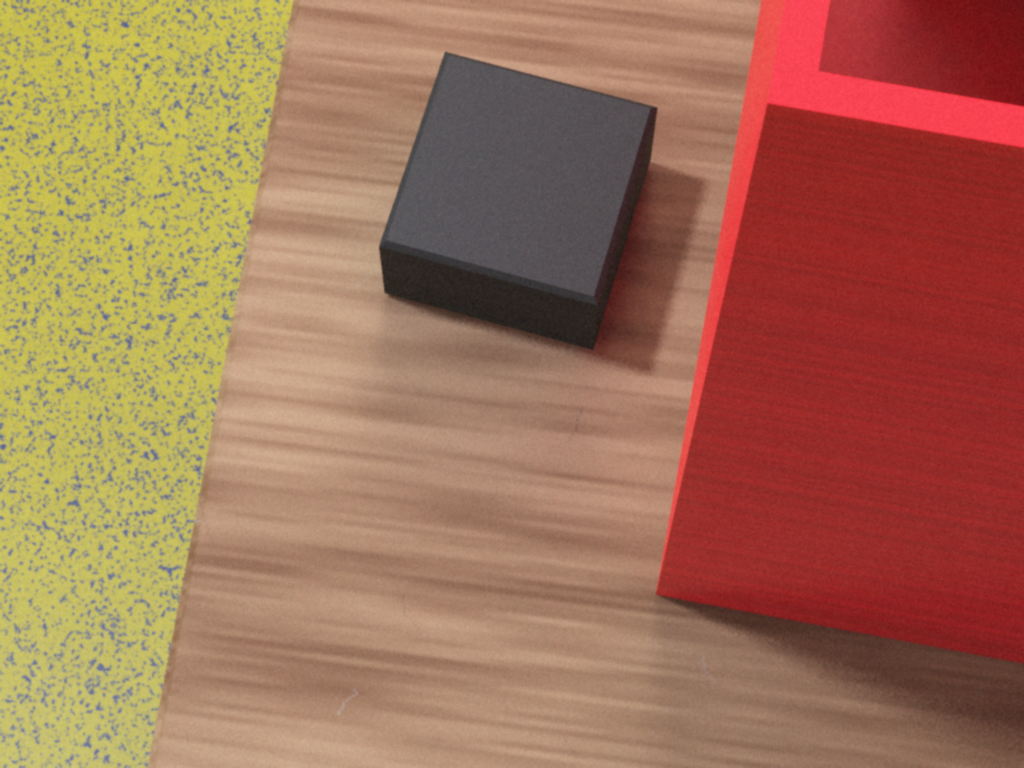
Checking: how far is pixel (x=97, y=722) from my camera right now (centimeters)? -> Roughly 142.1 cm.
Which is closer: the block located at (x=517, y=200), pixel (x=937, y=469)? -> Pixel (x=937, y=469).
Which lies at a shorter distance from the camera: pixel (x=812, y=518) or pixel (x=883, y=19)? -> Pixel (x=812, y=518).
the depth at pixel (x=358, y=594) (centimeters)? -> Roughly 48.5 cm.
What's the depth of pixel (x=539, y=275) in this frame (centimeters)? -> Roughly 48.0 cm.
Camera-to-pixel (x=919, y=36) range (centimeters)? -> Roughly 52.6 cm.
